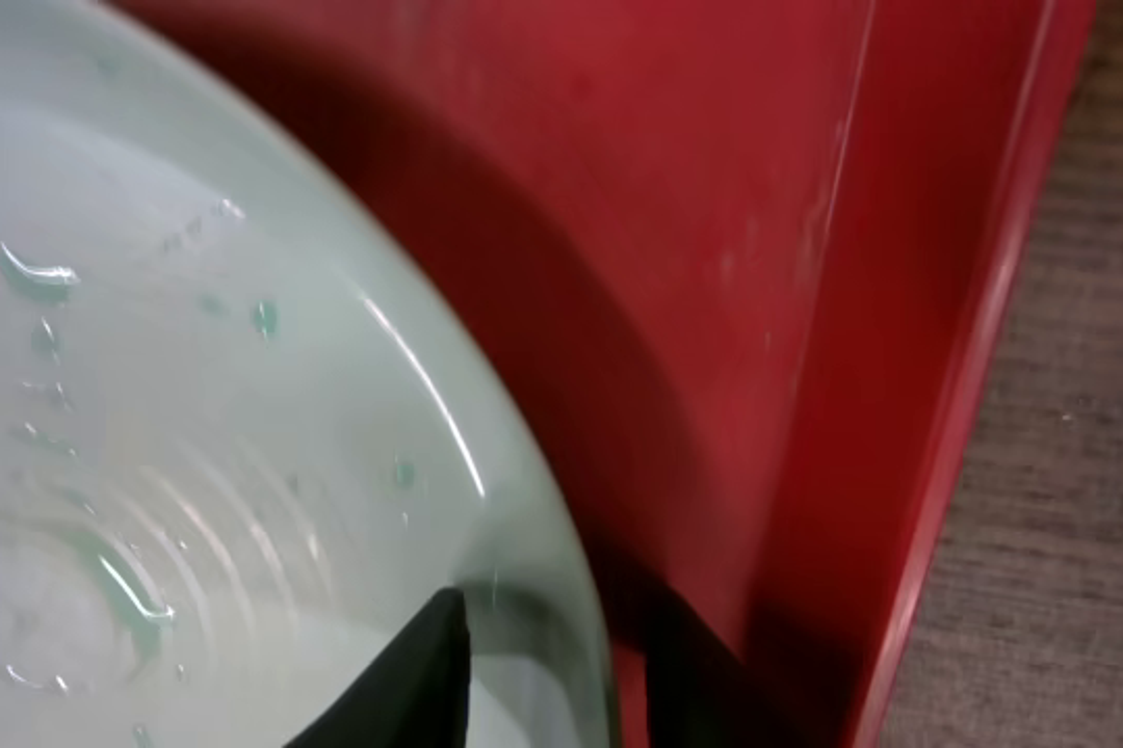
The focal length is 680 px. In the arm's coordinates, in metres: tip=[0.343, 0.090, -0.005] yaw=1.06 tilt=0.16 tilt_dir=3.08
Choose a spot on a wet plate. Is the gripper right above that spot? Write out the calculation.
Wet plate: at (148, 416)
Spot straight below the gripper: (556, 619)
Offset right in the picture ≈ -0.057 m
Offset up in the picture ≈ 0.028 m
Picture right, in the arm's axes = (cos(yaw), sin(yaw)) = (cos(1.06), sin(1.06)) = (0.489, 0.872)
Picture up, in the arm's axes = (-sin(yaw), cos(yaw)) = (-0.872, 0.489)
Move = offset right × picture right + offset up × picture up = -0.057 × (0.489, 0.872) + 0.028 × (-0.872, 0.489) = (-0.052, -0.036) m
Goal = tip + move = (0.343, 0.090) + (-0.052, -0.036) = (0.291, 0.054) m
Distance to move = √((-0.052)² + (-0.036)²) = 0.063 m
Lined up (within 0.02 m)? 0.063 ≥ 0.02, so no
